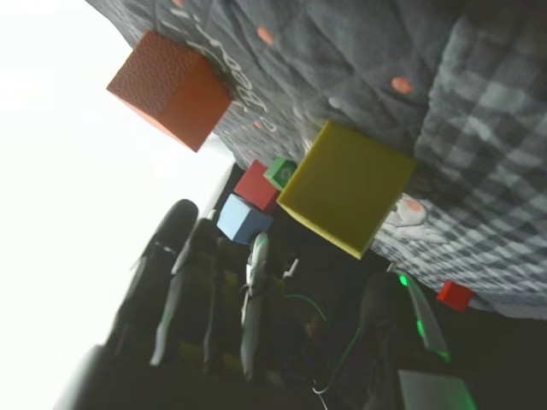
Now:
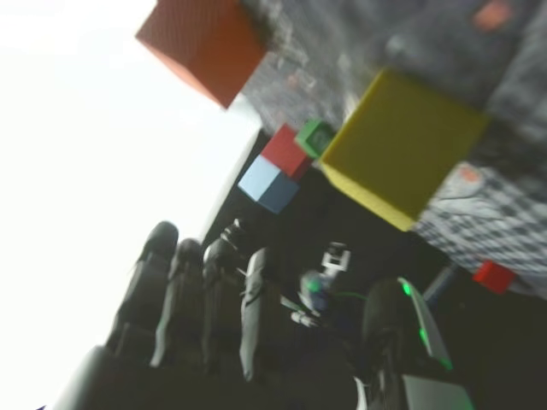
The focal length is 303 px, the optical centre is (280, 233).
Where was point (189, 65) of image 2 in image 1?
[160, 116]
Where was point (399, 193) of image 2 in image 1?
[346, 227]
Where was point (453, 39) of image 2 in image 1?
[376, 102]
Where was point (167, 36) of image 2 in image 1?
[140, 90]
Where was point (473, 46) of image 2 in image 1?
[391, 108]
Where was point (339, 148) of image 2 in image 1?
[293, 189]
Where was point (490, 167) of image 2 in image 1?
[427, 200]
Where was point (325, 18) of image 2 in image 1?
[276, 79]
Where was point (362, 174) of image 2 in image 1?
[314, 212]
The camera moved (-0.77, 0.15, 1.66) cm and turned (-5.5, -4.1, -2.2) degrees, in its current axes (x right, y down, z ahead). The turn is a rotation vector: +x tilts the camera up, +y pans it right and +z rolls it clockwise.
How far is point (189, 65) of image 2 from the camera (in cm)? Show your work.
Match in image 1: (160, 116)
Lens distortion: too large to triangulate
Depth by eye: about 16.6 cm
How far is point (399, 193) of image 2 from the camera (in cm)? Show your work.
Match in image 1: (346, 227)
Lens distortion: small
Corrected for the turn = (346, 227) rotated by (5.5, 4.1, 2.2) degrees = (370, 200)
Parallax in x = 370 - 399 = -29 px
Pixels from centre = 370 - 280 = 90 px
Depth = (focal length * move right - pixels from centre * move ahead) / parallax = (303 * (-0.77) - 90 * 1.66) / (-29) = (-233.31 - 149.4) / (-29) = -382.71 / (-29) = 13.2 cm
